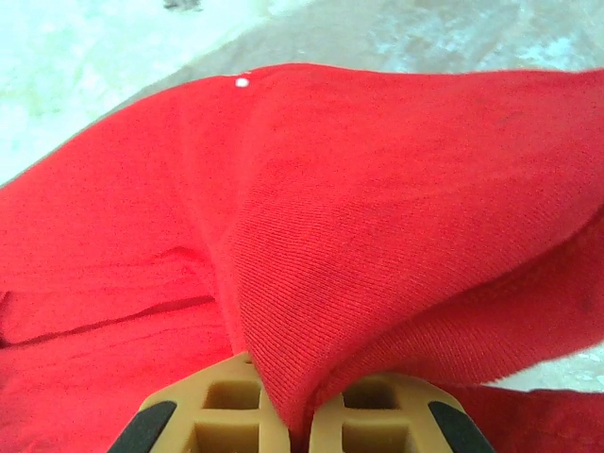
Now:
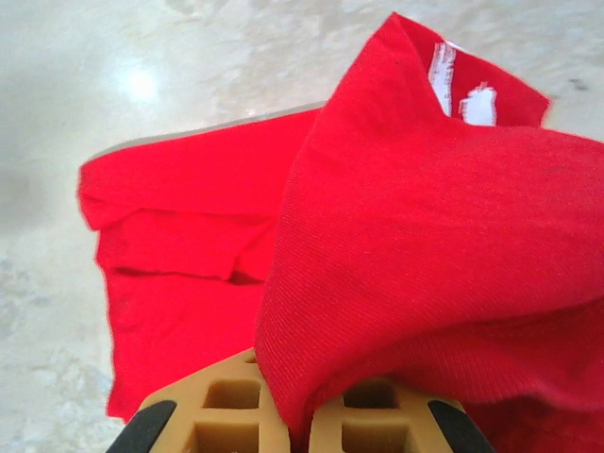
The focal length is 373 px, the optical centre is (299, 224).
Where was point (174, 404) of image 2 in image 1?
on the gripper
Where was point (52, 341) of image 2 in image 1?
out of view
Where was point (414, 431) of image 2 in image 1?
on the gripper
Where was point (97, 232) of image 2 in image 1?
out of view
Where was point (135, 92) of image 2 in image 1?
out of view
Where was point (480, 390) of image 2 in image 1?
on the gripper
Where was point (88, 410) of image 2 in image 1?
out of view
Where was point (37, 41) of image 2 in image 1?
out of view
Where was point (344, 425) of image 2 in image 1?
on the gripper
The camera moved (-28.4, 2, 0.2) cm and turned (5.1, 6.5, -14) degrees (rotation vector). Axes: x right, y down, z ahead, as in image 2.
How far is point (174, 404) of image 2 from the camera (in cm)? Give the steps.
Match in image 1: it moves with the camera, so can't triangulate
Depth by eye ≈ 6.3 cm
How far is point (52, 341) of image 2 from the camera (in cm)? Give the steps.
Match in image 1: out of view, so can't triangulate
Depth by eye ≈ 34.8 cm
